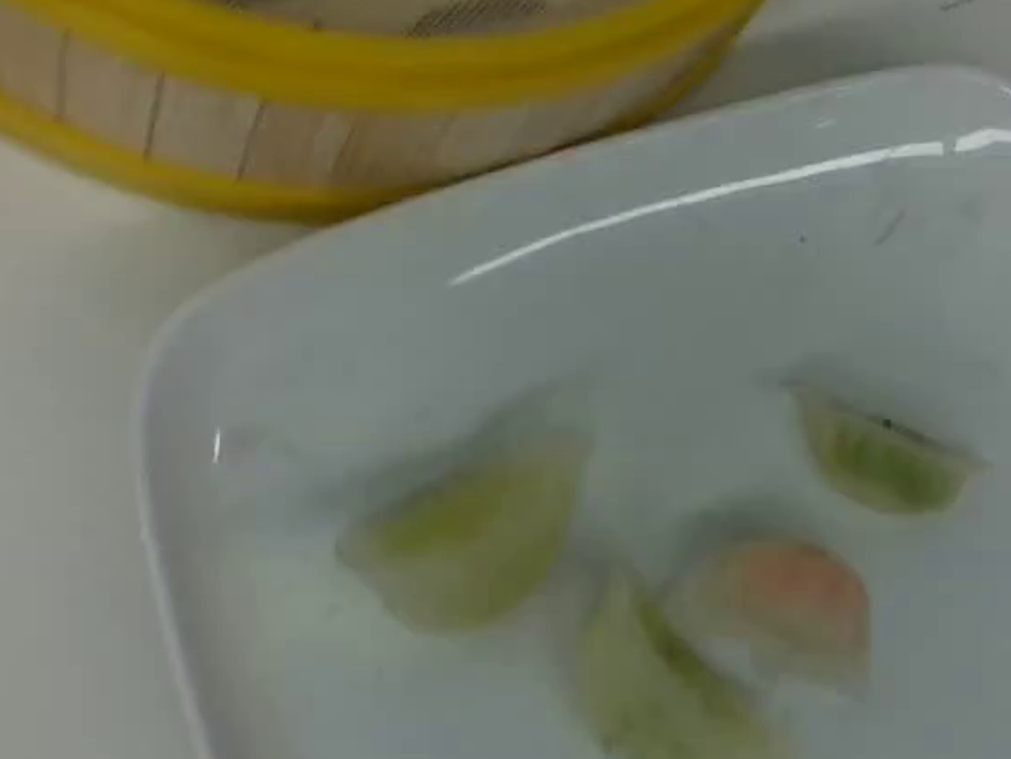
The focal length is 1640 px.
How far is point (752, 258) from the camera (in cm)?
37.2
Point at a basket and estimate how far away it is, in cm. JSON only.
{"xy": [293, 20], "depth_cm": 29.1}
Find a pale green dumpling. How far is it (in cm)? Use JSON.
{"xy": [897, 471], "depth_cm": 37.7}
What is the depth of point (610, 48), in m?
0.30
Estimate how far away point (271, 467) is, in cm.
33.3
